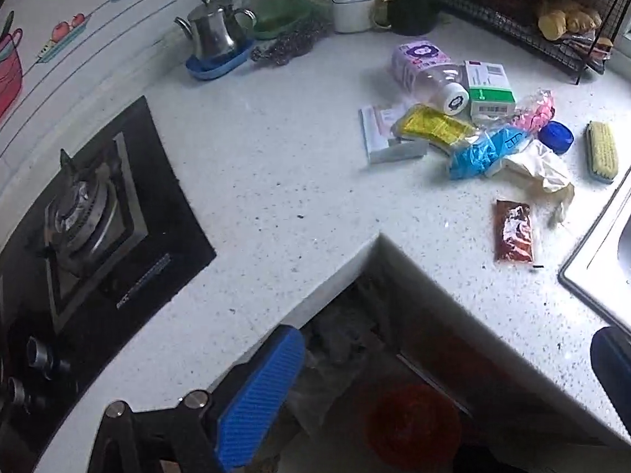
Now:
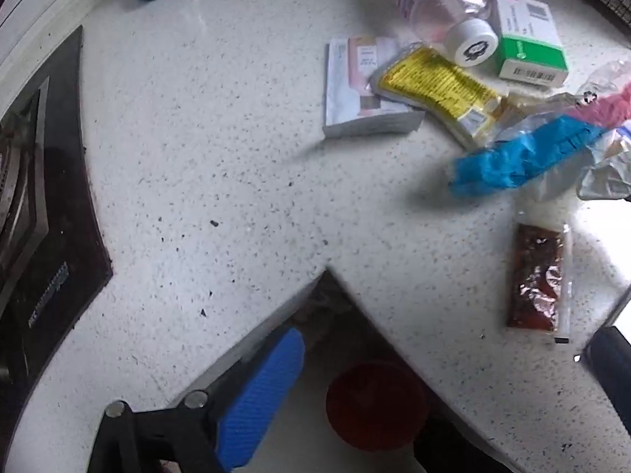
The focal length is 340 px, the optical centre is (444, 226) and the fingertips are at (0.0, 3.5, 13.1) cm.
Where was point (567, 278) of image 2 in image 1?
[535, 229]
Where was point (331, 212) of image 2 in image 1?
[379, 203]
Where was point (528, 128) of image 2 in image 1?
[487, 136]
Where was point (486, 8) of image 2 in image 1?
[459, 74]
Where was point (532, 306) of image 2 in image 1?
[514, 246]
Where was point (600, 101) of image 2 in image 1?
[524, 116]
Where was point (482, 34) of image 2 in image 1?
[458, 91]
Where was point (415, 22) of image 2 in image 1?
[415, 91]
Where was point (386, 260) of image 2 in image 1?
[416, 227]
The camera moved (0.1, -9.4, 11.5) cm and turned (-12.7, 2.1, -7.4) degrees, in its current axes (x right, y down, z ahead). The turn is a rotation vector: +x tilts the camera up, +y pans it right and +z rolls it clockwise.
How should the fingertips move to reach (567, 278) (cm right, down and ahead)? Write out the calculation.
Match in image 1: (535, 229)
Lens distortion: small
Corrected for the turn = (535, 229) rotated by (12.7, -2.1, 7.4) degrees = (527, 164)
Parallax in y = 164 - 278 = -114 px
Pixels from centre = 164 - 226 = -62 px
Depth = (focal length * move down - pixels from centre * move ahead) / parallax = (340 * (-9.4) - (-62) * 11.5) / (-114) = (-3196 - (-713)) / (-114) = -2483 / (-114) = 21.8 cm
Right of the camera ~ 8.4 cm
Down from the camera ~ 3.5 cm
Offset = (right, down, depth) - fingertips = (8.4, 3.5, 21.8) - (0.0, 3.5, 13.1) = (8.4, 0.0, 8.7) cm
Would the fingertips close on that exact spot? no
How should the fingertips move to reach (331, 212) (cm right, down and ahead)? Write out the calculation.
Match in image 1: (379, 203)
Lens distortion: small
Corrected for the turn = (379, 203) rotated by (12.7, -2.1, 7.4) degrees = (372, 115)
Parallax in y = 115 - 212 = -97 px
Pixels from centre = 115 - 226 = -111 px
Depth = (focal length * move down - pixels from centre * move ahead) / parallax = (340 * (-9.4) - (-111) * 11.5) / (-97) = (-3196 - (-1276.5)) / (-97) = -1919.5 / (-97) = 19.8 cm
Right of the camera ~ -6.8 cm
Down from the camera ~ -0.9 cm
Offset = (right, down, depth) - fingertips = (-6.8, -0.9, 19.8) - (0.0, 3.5, 13.1) = (-6.8, -4.4, 6.7) cm
Would the fingertips close on that exact spot? no
